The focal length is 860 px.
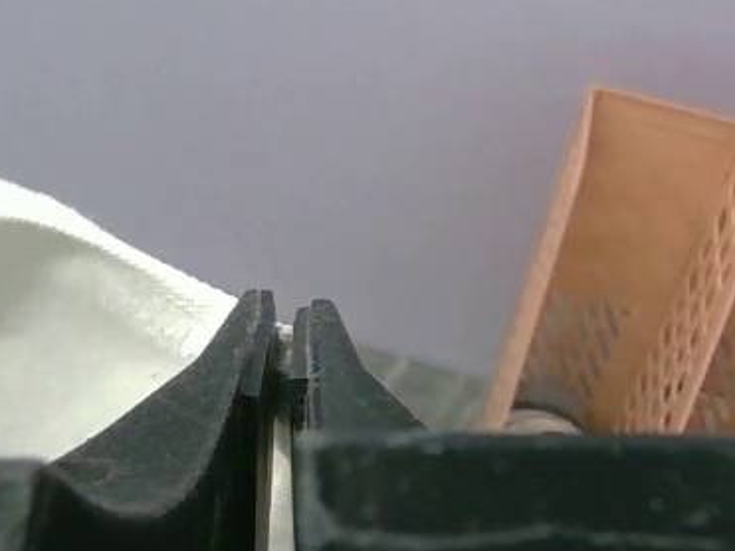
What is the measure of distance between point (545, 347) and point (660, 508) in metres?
0.522

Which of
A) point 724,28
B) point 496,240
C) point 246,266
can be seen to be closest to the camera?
point 724,28

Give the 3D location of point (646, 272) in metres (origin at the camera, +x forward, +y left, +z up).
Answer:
(0.490, -0.155, 0.002)

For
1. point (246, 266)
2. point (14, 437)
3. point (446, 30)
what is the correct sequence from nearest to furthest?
point (14, 437) → point (446, 30) → point (246, 266)

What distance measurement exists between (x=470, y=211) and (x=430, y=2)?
14.4cm

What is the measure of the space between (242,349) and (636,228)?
399 millimetres

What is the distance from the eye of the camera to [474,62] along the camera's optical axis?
0.507 metres

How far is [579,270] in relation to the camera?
1.652ft

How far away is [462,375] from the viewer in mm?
660

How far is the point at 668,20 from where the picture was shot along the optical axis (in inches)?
18.32

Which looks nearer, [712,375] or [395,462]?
[395,462]

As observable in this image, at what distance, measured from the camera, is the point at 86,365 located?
0.649 feet

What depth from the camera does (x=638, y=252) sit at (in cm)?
48.4

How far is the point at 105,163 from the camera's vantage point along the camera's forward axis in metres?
0.624

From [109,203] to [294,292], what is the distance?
6.17 inches

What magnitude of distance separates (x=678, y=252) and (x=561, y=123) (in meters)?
0.104

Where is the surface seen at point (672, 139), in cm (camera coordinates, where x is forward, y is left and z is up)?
(43.7, -15.3, 6.9)

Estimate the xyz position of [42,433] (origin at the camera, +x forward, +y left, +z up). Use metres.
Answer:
(0.199, 0.076, -0.036)

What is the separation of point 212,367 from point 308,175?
48.8cm

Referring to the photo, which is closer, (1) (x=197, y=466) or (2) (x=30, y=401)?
(1) (x=197, y=466)

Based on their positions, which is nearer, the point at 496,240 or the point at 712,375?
the point at 712,375

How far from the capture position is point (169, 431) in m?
0.087

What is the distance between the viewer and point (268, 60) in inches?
21.19
